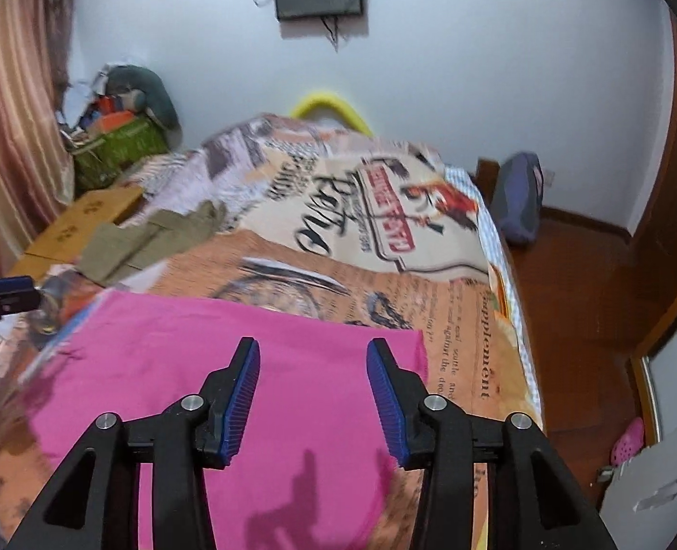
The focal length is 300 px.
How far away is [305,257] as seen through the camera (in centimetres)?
37.0

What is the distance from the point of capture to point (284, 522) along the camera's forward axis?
0.495 ft

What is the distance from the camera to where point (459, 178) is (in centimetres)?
77.1

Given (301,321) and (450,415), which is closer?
(450,415)

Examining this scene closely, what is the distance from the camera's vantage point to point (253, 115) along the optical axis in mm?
1377

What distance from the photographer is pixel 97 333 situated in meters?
0.229

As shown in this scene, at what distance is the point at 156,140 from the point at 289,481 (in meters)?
1.863

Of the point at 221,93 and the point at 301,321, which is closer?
the point at 301,321

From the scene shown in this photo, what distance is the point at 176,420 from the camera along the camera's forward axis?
2.45 inches

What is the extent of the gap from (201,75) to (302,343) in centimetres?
164.6

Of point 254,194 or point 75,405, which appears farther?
point 254,194

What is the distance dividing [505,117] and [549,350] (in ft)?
3.559

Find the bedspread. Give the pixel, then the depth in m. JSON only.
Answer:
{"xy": [416, 224], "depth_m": 0.439}

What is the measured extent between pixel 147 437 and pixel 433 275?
0.355 meters

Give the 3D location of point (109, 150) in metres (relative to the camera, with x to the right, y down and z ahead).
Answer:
(-1.174, -0.656, 1.100)

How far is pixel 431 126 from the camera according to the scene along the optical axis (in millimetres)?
1288

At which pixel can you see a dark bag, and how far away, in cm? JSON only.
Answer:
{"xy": [519, 203], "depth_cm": 116.2}

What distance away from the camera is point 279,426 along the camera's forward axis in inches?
8.28

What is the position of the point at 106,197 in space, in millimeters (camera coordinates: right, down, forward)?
(-752, -257, 728)
